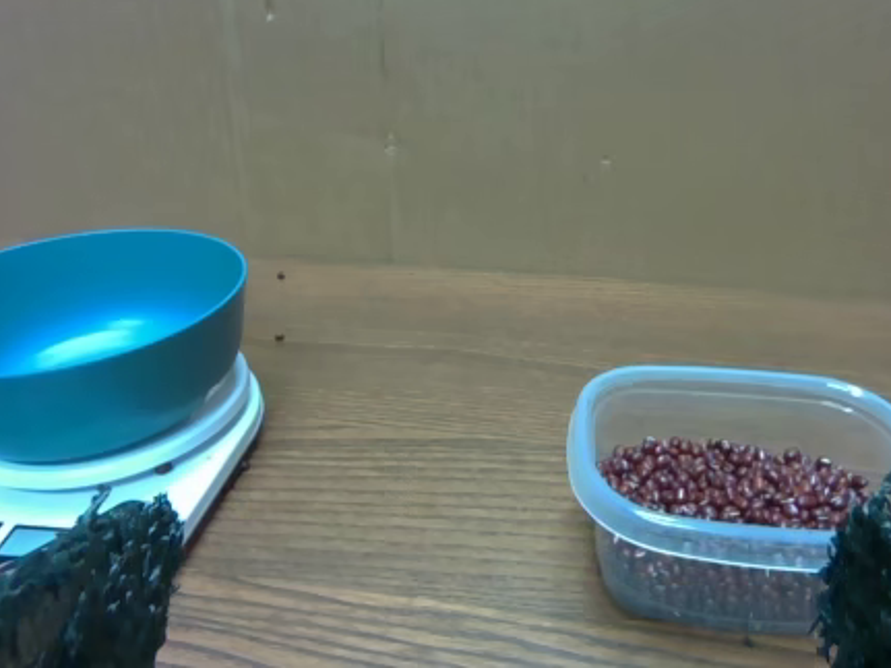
Suppose someone pokes the blue bowl at pixel 54,348 so it slides right in the picture; does it go away from the centre or toward the centre of the frame? -> toward the centre
If you stood opposite the camera facing the lens, which side is the blue bowl at pixel 54,348 on, left or right? -> right
